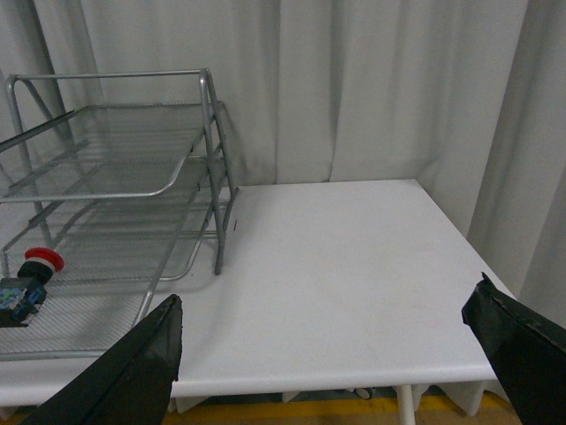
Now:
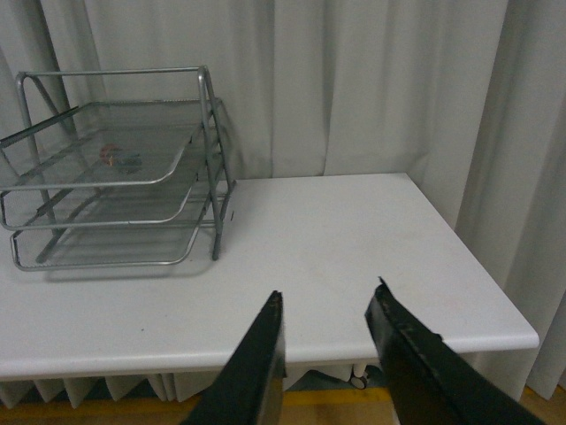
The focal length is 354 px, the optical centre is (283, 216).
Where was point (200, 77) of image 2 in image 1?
[201, 80]
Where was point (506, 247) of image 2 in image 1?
[520, 257]
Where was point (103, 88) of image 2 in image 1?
[101, 91]
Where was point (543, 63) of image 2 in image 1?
[563, 65]
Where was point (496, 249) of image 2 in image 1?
[510, 258]
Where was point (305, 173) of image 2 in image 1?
[311, 180]
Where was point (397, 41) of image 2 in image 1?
[409, 42]
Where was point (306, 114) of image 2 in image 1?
[312, 119]
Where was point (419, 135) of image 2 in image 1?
[430, 140]
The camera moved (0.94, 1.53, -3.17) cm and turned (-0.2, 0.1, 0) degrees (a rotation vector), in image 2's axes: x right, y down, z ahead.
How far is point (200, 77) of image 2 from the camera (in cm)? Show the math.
Same point in image 1: (201, 80)
Lens distortion: small
Corrected for the turn = (201, 80) rotated by (0.2, -0.1, 0) degrees = (200, 79)
Shift in y = 79 − 77 = 2 px, too small to triangulate
Estimated depth ≈ 51.0 cm
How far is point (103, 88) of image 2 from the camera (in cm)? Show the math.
Same point in image 1: (101, 91)
Lens distortion: small
Corrected for the turn = (101, 91) rotated by (0.2, -0.1, 0) degrees = (100, 89)
Shift in x = 100 − 103 = -3 px, too small to triangulate
Estimated depth ≈ 66.0 cm
